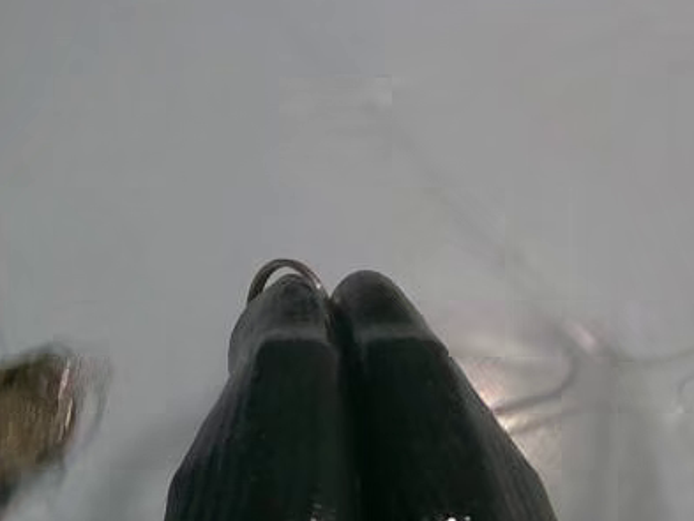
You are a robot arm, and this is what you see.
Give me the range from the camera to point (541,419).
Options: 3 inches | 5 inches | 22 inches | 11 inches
5 inches
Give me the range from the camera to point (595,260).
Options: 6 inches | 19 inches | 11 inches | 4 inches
6 inches
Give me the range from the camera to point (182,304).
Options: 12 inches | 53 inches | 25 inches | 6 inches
6 inches
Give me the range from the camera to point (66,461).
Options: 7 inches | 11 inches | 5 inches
5 inches
